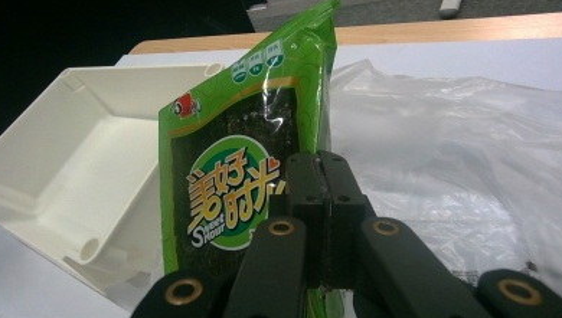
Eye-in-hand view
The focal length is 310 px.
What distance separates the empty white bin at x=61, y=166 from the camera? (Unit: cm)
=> Approx. 43.3 cm.
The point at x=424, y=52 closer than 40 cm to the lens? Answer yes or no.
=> Yes.
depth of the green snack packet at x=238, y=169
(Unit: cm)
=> Approx. 14.1 cm.
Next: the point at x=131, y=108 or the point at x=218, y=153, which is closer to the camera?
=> The point at x=218, y=153.
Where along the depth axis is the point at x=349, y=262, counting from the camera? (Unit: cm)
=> Approx. 8.0 cm.
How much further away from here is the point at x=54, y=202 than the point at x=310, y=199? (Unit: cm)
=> Approx. 32.2 cm.
